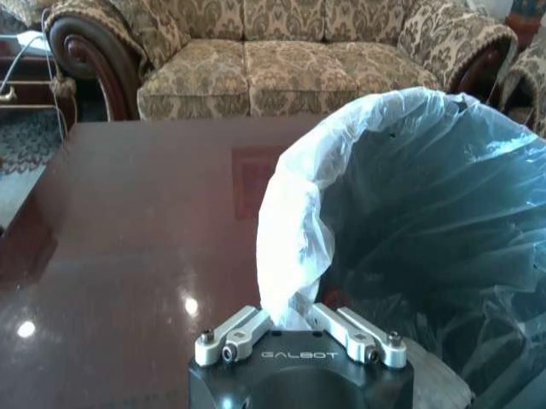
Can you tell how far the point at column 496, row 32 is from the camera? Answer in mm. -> 1382 millimetres
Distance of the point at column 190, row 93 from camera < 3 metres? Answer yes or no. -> yes
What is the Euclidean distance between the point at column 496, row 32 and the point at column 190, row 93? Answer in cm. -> 152.3 centimetres
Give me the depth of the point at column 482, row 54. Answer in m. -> 1.421 metres
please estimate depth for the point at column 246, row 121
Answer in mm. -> 1003 millimetres
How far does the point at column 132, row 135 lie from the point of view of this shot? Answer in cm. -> 90.4 centimetres
